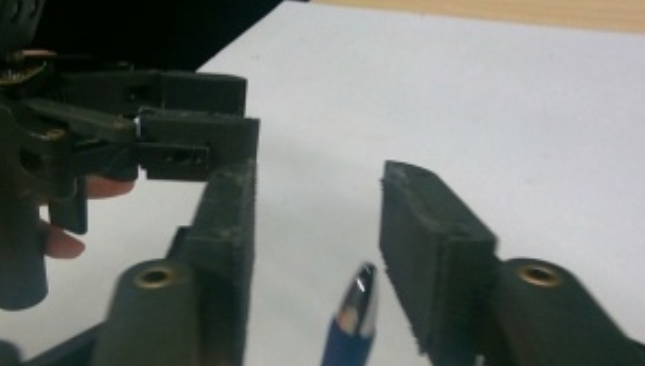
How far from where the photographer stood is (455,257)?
0.074 metres

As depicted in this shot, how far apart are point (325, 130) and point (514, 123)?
13.1 cm

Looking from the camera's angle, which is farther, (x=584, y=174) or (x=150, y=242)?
(x=150, y=242)

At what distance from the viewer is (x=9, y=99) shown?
155 mm

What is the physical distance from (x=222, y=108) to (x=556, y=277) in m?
0.185

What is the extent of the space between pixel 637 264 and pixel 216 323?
0.221 metres

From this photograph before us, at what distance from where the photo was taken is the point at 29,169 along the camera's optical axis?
0.147 meters

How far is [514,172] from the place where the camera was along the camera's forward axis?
283 mm

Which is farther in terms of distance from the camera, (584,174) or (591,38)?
(591,38)

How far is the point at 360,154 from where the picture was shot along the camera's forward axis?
33.6 centimetres

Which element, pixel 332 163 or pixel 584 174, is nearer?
pixel 584 174

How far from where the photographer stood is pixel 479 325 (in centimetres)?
7.6

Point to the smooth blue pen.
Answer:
(341, 364)

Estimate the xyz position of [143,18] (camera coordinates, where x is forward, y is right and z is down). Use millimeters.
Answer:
(1102, -431, -397)

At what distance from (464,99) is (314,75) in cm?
14.2

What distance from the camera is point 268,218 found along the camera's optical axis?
32.1cm

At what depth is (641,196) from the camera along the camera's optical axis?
248 mm

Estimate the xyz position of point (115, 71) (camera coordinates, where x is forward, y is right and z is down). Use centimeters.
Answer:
(21.1, -9.6, -5.2)
